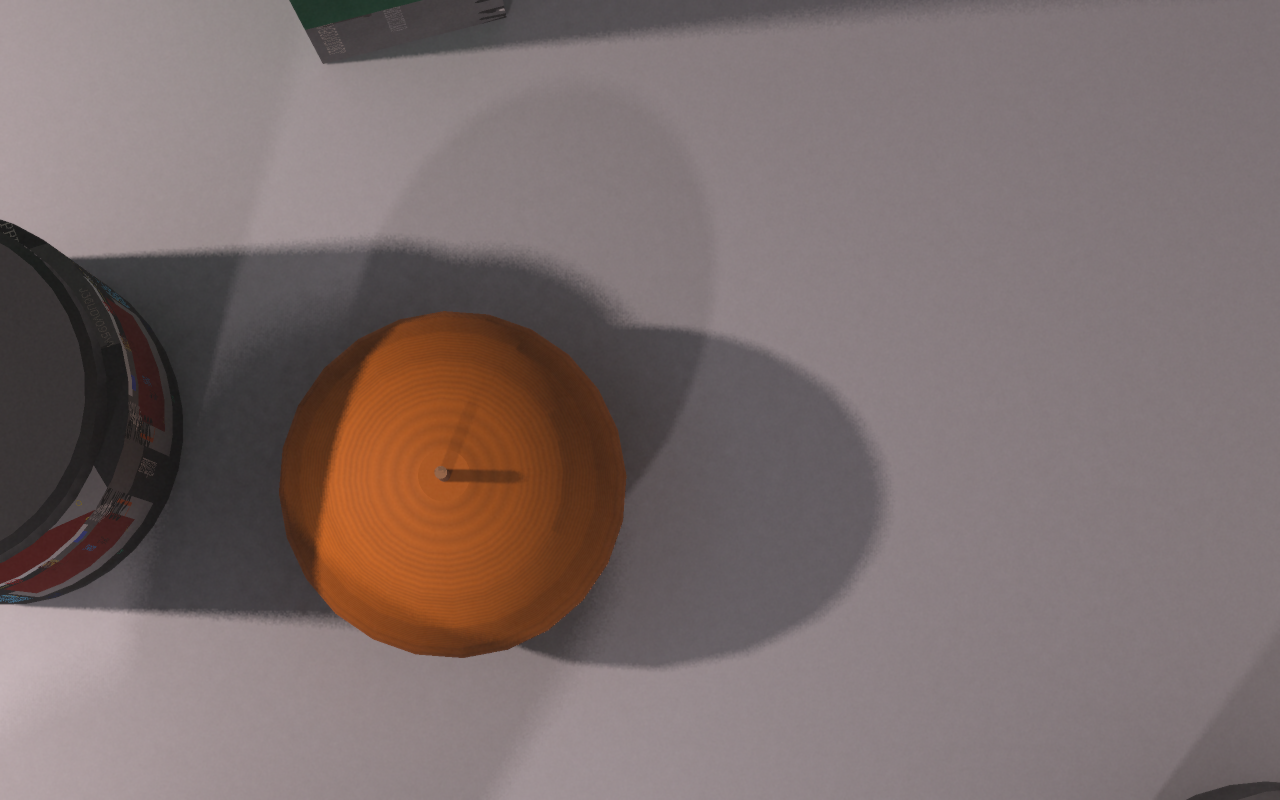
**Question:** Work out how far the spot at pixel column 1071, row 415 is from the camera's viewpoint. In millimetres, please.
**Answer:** about 700 mm

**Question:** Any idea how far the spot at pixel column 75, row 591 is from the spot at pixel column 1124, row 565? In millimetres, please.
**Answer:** about 228 mm

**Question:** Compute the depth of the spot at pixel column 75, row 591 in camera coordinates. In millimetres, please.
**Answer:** about 697 mm

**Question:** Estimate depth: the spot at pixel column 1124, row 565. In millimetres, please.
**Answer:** about 697 mm

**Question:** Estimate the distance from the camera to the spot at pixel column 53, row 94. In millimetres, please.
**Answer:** about 706 mm

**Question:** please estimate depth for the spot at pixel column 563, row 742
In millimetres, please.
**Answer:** about 694 mm

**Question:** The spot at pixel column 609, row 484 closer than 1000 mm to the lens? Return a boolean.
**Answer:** true

